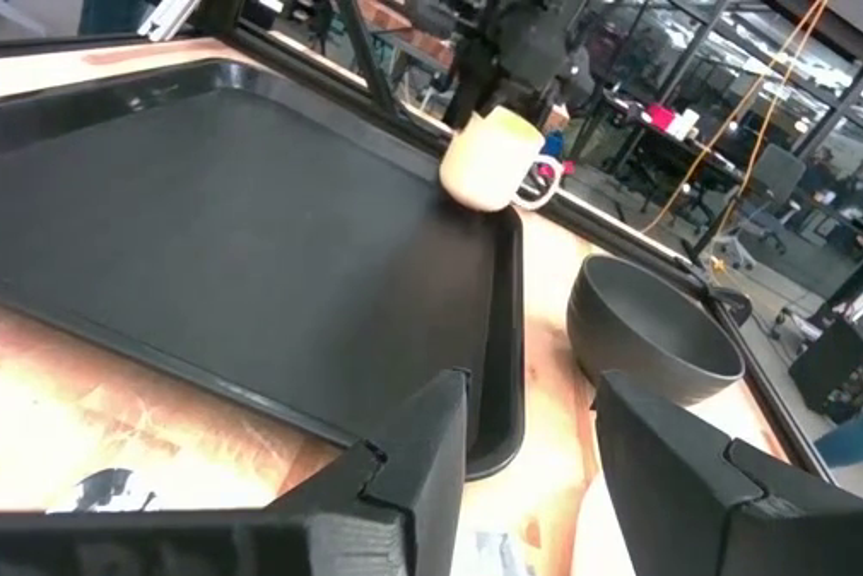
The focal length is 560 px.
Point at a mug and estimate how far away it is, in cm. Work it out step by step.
Location: (491, 154)
Endpoints: (467, 205), (536, 129)
Apparent size = √((536 − 467)² + (205 − 129)²) = 103 px
True size ≈ 10.2 cm
Distance from the camera = focal length × true size ÷ apparent size = 560 × 10.2 ÷ 103 = 55.5 cm
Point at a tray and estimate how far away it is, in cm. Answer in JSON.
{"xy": [192, 214], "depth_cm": 36.9}
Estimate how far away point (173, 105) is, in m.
0.484
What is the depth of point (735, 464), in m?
0.067
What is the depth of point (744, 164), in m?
4.102
